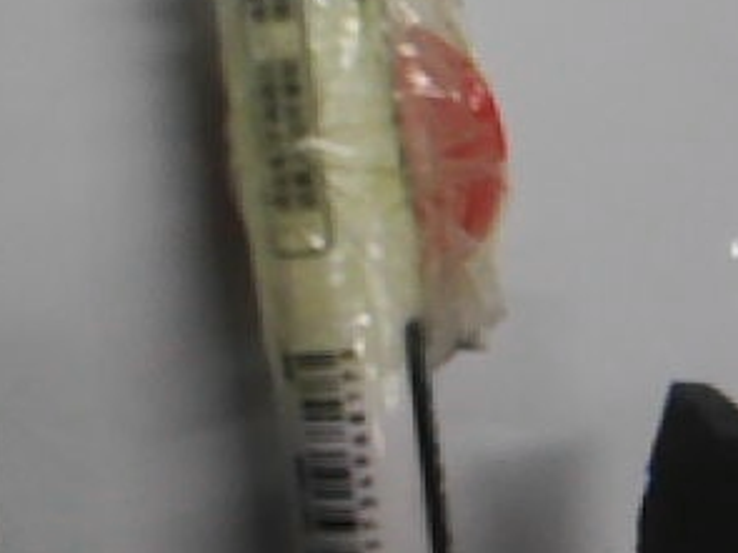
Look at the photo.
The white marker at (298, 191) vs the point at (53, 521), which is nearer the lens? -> The nearer one is the white marker at (298, 191).
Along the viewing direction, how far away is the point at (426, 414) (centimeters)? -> Roughly 12.4 centimeters.
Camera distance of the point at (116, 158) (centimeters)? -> I'd estimate 12.8 centimeters.
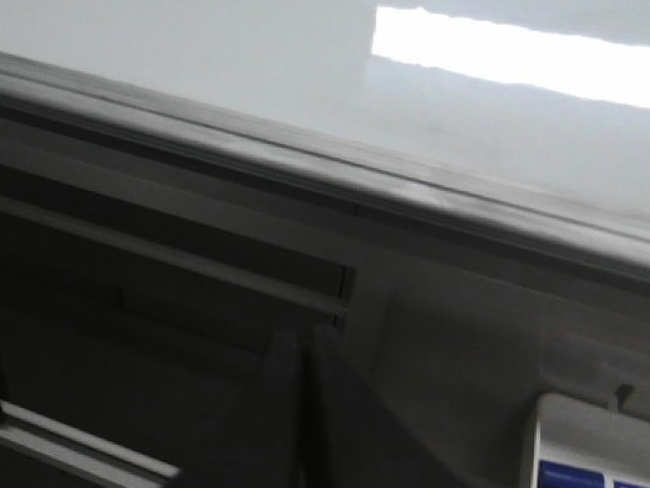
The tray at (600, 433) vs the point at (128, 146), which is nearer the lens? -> The nearer one is the point at (128, 146).
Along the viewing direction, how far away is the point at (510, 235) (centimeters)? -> Roughly 22.3 centimeters.
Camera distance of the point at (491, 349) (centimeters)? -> I'd estimate 32.7 centimeters.
